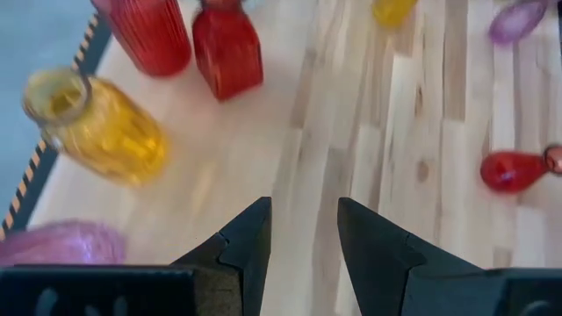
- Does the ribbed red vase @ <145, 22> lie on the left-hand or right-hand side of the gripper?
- left
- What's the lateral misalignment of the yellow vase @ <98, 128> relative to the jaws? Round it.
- left: 13 cm
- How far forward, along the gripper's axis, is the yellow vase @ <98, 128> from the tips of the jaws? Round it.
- 8 cm
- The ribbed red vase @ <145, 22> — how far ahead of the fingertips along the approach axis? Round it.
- 14 cm
